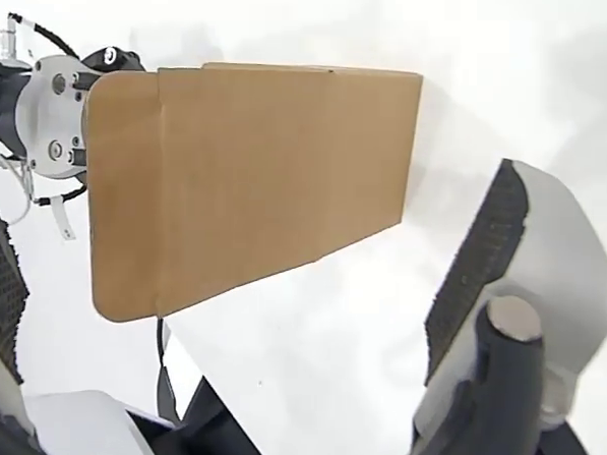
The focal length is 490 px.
grip width for the carton: 81 mm
the carton depth: 178 mm
